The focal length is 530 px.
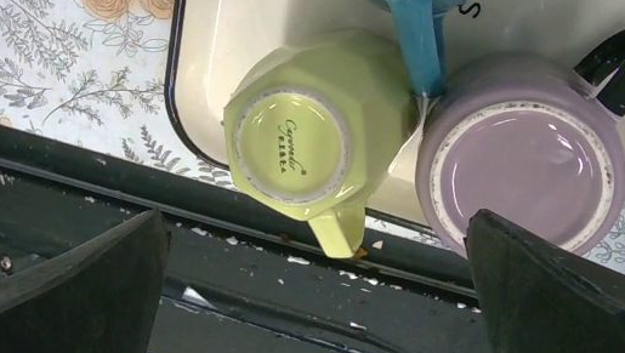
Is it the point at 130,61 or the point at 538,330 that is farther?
the point at 130,61

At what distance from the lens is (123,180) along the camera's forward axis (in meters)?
0.38

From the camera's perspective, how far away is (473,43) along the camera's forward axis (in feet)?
0.91

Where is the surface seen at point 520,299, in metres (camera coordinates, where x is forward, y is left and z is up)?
(0.111, -0.044, -0.026)

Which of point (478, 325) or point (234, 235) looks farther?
point (234, 235)

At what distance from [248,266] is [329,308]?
0.208 feet

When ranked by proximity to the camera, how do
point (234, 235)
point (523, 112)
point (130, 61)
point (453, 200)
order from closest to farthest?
1. point (523, 112)
2. point (453, 200)
3. point (130, 61)
4. point (234, 235)

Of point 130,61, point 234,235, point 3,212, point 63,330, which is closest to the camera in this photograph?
point 63,330

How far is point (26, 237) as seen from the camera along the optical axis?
41.7cm

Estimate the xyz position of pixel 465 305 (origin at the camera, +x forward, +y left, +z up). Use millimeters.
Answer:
(333, -97, -81)

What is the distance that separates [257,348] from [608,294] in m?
0.33

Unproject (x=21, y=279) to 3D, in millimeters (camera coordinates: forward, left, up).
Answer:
(97, 53, -19)

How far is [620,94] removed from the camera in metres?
0.20

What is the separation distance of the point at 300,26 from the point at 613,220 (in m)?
0.19

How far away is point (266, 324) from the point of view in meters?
0.38

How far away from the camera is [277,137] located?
0.21 metres

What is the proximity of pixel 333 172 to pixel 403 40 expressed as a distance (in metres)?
0.06

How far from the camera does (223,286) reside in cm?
38.1

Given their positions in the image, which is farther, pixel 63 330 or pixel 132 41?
pixel 132 41

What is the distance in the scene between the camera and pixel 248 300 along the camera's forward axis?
37.9cm

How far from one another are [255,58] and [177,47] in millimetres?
47

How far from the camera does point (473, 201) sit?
21.9 cm

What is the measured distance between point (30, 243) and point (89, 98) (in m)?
0.14
